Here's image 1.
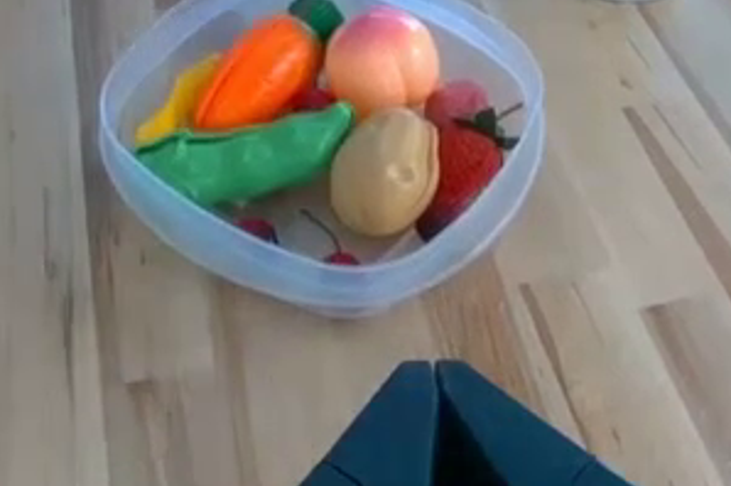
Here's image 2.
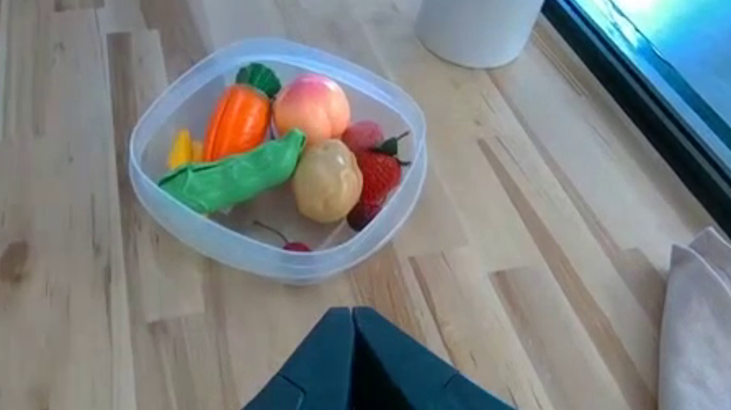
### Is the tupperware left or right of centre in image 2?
Left.

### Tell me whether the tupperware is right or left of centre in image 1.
Right.

